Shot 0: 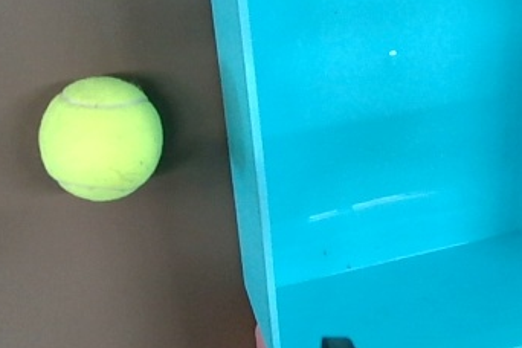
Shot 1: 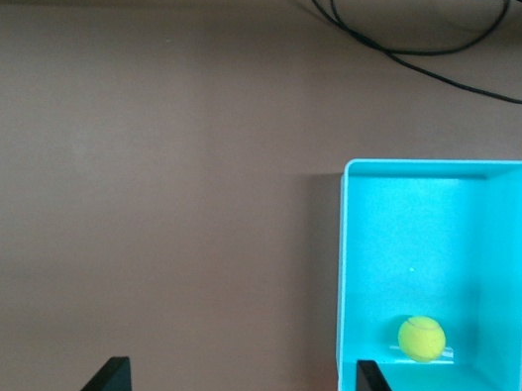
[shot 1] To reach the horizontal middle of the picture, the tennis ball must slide left.
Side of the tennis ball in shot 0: left.
